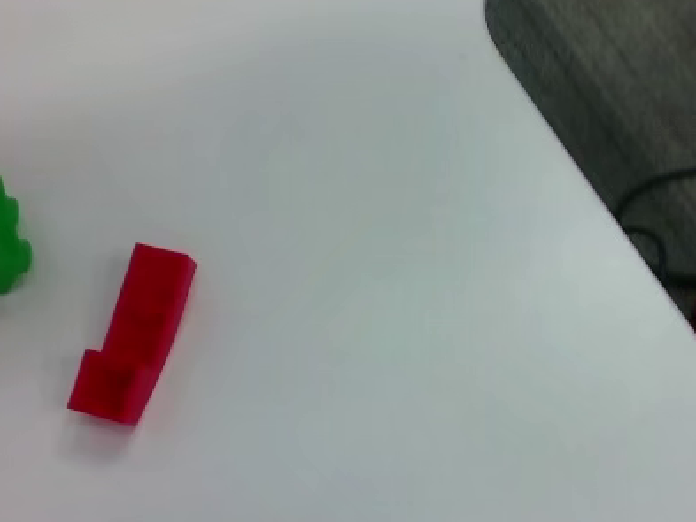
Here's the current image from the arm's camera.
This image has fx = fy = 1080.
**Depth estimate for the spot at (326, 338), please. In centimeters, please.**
28

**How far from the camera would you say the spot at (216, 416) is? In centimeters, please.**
27

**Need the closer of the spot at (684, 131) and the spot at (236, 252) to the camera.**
spot at (236, 252)

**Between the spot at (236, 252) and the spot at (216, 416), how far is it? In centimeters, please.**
5

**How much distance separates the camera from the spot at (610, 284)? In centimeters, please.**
28

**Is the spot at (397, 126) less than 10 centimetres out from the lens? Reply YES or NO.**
NO.

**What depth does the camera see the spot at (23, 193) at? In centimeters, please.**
31

